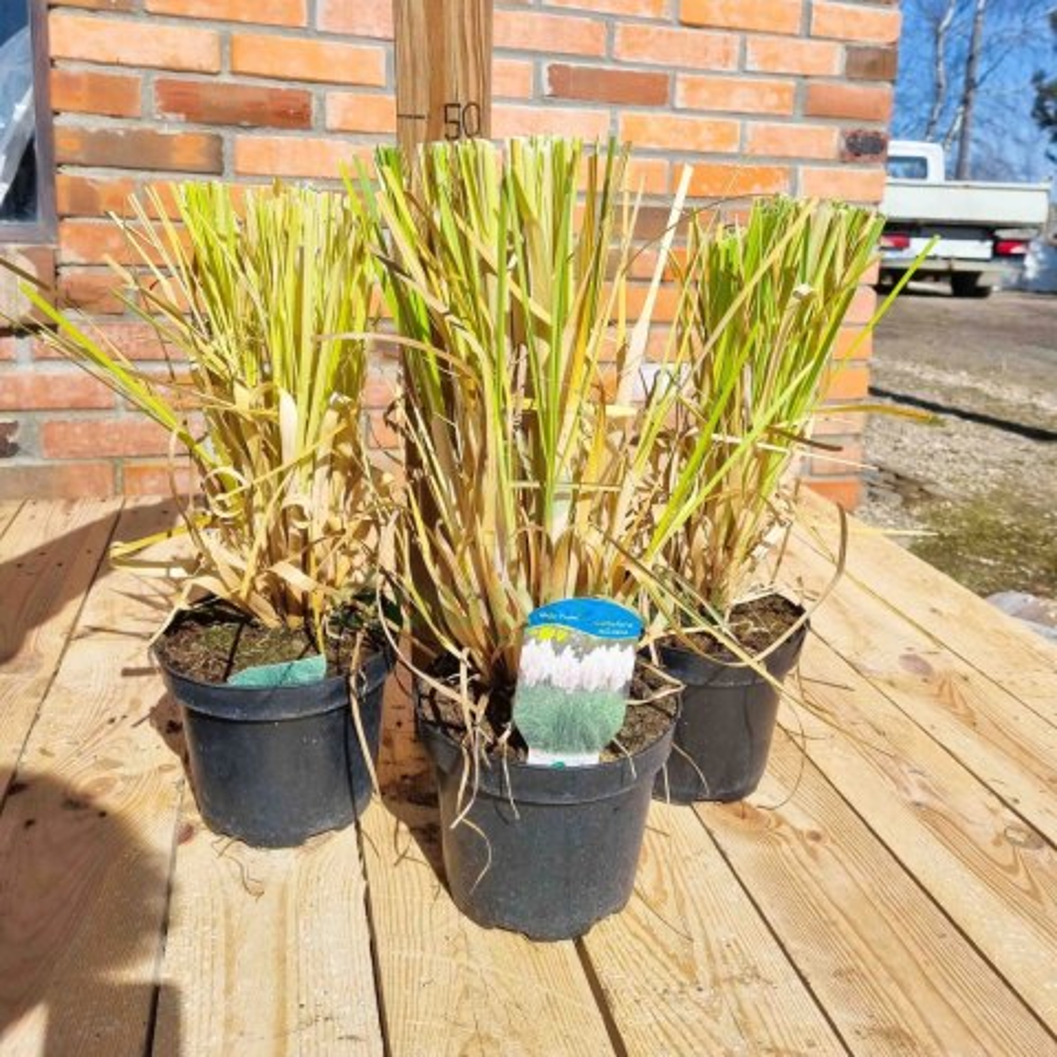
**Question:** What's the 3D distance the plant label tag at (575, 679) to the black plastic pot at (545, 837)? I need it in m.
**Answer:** 0.13 metres

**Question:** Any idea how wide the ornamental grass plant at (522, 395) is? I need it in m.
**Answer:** 0.26 metres

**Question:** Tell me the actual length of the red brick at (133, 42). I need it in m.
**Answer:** 0.22 metres

